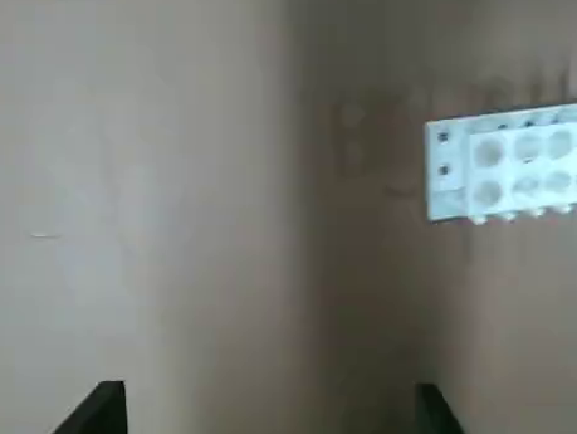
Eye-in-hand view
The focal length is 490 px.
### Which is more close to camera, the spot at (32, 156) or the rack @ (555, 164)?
The rack @ (555, 164)

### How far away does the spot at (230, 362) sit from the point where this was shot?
Roughly 20.9 inches

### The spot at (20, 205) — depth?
Roughly 18.3 inches

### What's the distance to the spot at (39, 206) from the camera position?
Roughly 18.4 inches

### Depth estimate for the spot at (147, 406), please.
Roughly 21.2 inches

